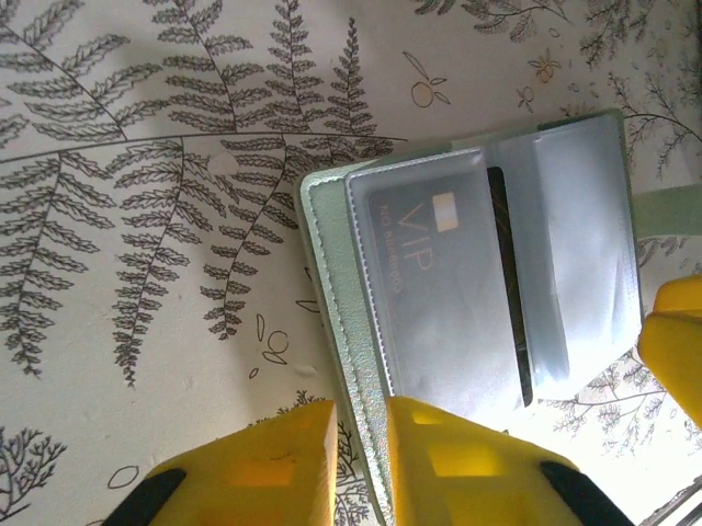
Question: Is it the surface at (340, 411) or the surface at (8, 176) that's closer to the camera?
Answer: The surface at (8, 176), I think.

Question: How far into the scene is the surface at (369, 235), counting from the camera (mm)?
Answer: 116 mm.

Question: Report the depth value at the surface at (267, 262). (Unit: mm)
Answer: 111 mm or so.

